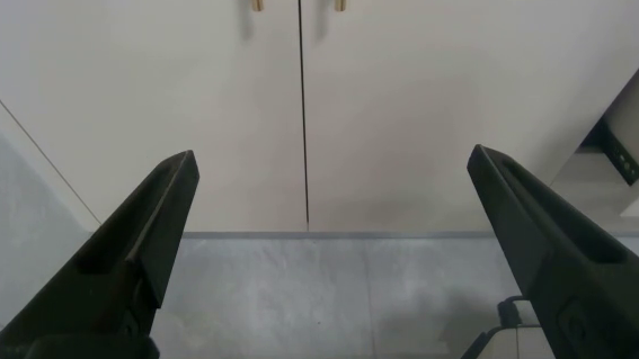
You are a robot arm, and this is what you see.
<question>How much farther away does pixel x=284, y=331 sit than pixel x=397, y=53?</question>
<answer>26.3 cm</answer>
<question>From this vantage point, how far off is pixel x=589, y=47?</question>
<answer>39.8 cm</answer>
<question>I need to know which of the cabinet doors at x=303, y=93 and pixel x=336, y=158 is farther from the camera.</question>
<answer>pixel x=336, y=158</answer>
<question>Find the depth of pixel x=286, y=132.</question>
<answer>48.9 cm</answer>
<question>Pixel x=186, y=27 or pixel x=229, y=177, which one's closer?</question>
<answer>pixel x=186, y=27</answer>
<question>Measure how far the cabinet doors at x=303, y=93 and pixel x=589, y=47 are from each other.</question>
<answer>31.2 cm</answer>
